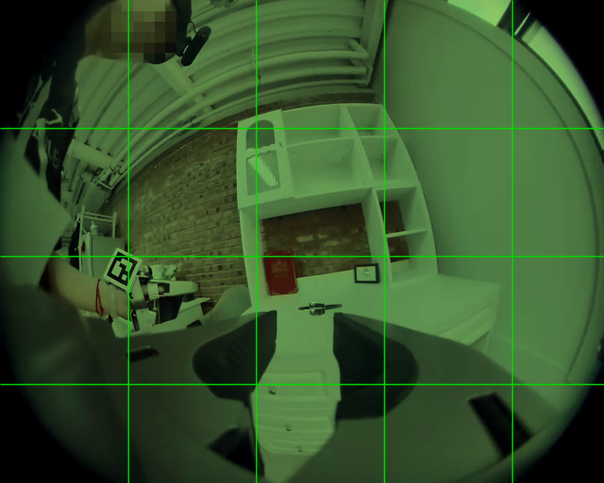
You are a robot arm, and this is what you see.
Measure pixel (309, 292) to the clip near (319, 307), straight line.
31 cm
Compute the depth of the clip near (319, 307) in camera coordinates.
50 cm
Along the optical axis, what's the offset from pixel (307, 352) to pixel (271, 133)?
42 cm
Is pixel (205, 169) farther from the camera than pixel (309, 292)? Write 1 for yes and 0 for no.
1
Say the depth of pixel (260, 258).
85 cm
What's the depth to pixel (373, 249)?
79 cm
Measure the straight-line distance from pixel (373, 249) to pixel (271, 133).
92 cm
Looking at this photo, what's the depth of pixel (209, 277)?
102 cm
